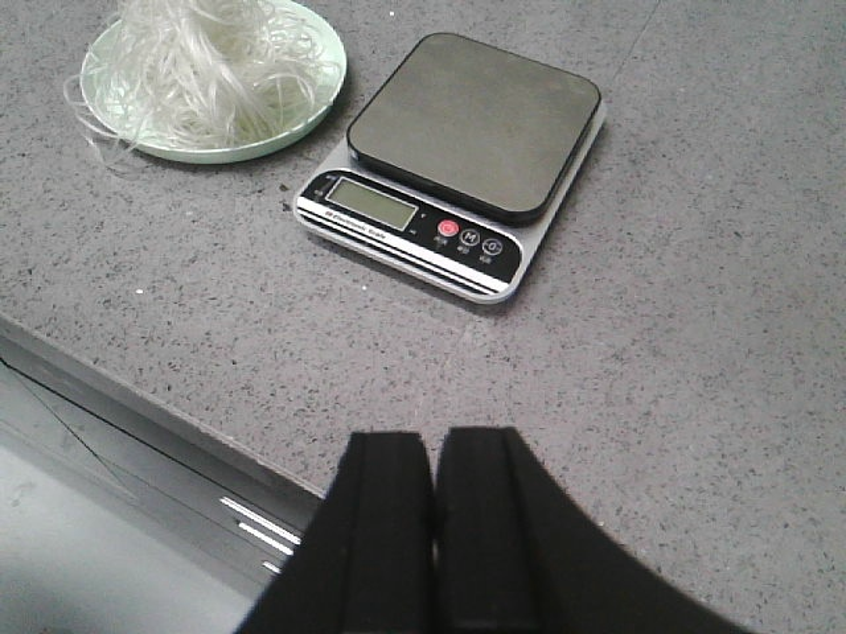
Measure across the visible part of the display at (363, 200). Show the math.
Physical span: about 5.3 cm
Opposite edges: (333, 189), (410, 219)
Apparent span = sqrt((410 - 333)^2 + (219 - 189)^2) = 83 px
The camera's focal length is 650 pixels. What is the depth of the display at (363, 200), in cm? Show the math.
Distance from the camera = focal length * physical span / apparent span = 650 * 5.3 / 83 = 41.5 cm
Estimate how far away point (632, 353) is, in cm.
37.4
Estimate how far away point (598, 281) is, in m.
0.402
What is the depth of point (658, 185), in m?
0.452
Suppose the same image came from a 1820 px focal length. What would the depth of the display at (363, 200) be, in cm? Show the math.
Distance from the camera = focal length * physical span / apparent span = 1820 * 5.3 / 83 = 116.2 cm
